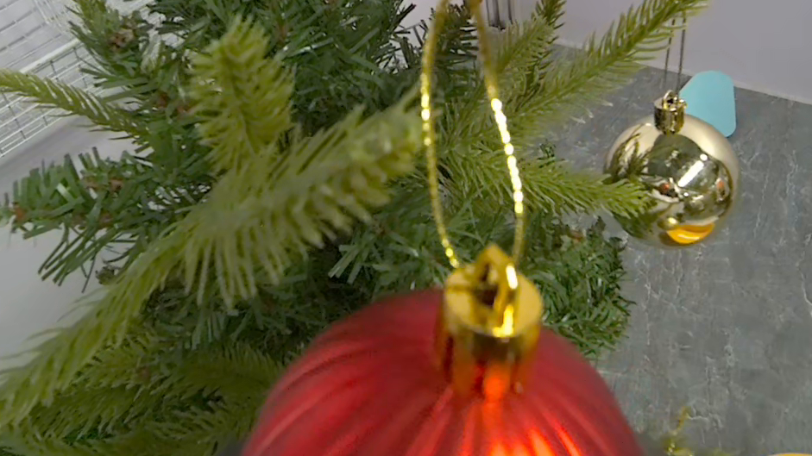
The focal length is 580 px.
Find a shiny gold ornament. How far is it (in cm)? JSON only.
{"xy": [670, 153], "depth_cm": 25.3}
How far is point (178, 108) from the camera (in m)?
0.19
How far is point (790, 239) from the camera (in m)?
0.51
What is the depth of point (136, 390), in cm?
21.4
